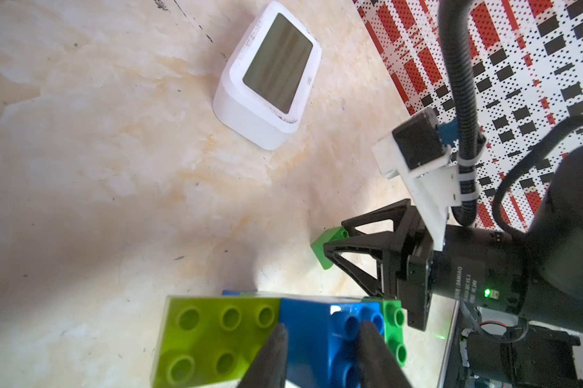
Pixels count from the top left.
Comparing closeness to the camera, which of these claims is accurate: the green brick at pixel x=215, y=331 is nearer or the white clock at pixel x=268, y=76 is nearer? Return JSON.
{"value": "the green brick is nearer"}

From the camera's view, does putting your hand on the right side of the blue brick at pixel x=321, y=324 and pushing move the blue brick at pixel x=321, y=324 toward the green brick at pixel x=215, y=331? Return JSON.
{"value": "yes"}

Suppose a light puff of air blows the blue brick at pixel x=321, y=324 slightly toward the camera's left. Do the blue brick at pixel x=321, y=324 and the green brick at pixel x=215, y=331 end up further apart or closer together? Return JSON.
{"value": "closer together"}

Switching sharp focus from the white clock at pixel x=268, y=76 to the green brick at pixel x=215, y=331, should the focus distance move nearer or farther? Return JSON.
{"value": "nearer"}

